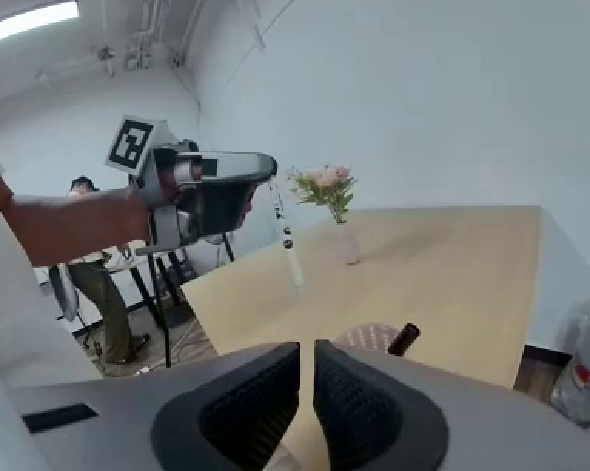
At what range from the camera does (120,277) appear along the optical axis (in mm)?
2524

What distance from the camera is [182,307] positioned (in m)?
2.485

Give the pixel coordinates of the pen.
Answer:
[287, 243]

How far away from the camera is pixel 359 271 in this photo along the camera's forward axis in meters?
0.598

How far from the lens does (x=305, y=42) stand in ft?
3.683

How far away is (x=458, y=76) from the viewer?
0.646 m

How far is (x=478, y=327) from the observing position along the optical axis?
0.970 feet

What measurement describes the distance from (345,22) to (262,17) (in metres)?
0.823

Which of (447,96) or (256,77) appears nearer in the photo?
(447,96)

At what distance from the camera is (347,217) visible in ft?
3.853

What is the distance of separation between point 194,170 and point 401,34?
107.5 centimetres

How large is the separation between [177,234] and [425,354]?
1.206 feet

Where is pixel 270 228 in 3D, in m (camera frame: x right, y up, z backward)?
(-0.246, 0.068, -2.304)

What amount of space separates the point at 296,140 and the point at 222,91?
1.291m

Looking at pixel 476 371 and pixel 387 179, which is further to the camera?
pixel 387 179

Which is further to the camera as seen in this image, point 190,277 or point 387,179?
point 190,277

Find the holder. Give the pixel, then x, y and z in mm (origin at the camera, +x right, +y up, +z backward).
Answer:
[367,339], at (89, -131, -271)

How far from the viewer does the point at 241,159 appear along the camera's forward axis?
232mm

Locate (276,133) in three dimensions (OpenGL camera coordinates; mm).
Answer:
(-145, 774, -1665)
